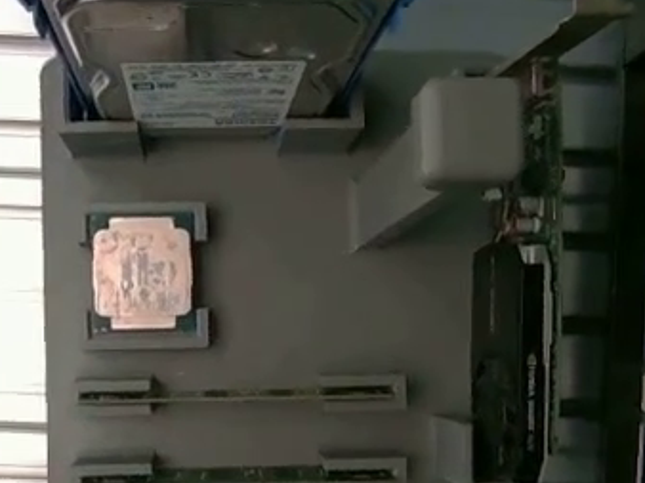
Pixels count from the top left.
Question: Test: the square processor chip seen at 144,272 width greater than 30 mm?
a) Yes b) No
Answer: a

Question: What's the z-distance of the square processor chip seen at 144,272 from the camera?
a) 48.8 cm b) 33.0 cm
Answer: b

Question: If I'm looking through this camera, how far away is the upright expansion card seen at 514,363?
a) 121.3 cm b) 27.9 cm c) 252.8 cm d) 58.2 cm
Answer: b

